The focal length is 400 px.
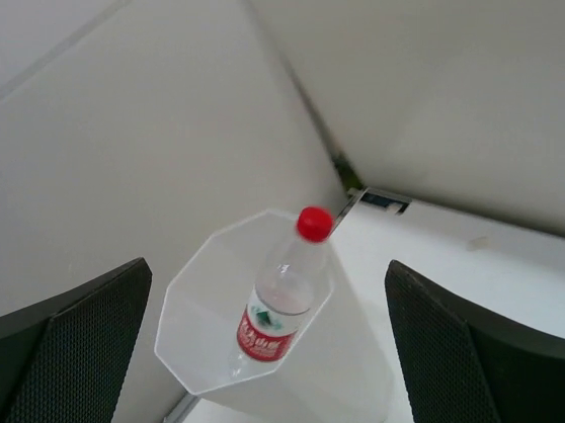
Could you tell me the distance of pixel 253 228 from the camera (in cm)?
49.0

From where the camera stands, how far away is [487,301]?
56.8 cm

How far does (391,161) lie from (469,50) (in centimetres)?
30.0

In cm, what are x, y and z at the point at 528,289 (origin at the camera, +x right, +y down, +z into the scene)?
(34.6, 11.1, 55.0)

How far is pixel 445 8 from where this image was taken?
1.380 feet

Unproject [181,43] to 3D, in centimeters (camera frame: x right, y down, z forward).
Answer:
(-14.6, -24.4, 57.9)

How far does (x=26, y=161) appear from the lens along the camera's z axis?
1.645 feet

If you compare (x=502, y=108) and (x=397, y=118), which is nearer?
(x=502, y=108)

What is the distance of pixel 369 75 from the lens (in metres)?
0.580

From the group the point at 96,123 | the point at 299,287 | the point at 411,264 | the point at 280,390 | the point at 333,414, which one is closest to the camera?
the point at 280,390

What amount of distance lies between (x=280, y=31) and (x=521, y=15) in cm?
35.5

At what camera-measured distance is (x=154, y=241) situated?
649 mm

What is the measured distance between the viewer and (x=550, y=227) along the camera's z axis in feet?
1.934

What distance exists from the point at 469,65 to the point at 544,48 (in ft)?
0.267

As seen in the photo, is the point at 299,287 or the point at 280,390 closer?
the point at 280,390

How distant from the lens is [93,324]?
107 millimetres

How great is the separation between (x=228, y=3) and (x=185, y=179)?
276 mm

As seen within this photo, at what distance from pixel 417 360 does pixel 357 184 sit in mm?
788

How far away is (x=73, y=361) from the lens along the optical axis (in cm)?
9.7

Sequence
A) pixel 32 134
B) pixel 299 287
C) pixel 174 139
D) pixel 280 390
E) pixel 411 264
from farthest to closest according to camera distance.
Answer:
pixel 411 264 → pixel 174 139 → pixel 32 134 → pixel 299 287 → pixel 280 390

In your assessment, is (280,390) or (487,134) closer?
(280,390)

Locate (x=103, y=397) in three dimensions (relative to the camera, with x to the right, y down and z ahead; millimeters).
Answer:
(-52, 54, 112)

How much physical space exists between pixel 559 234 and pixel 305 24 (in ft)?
1.607
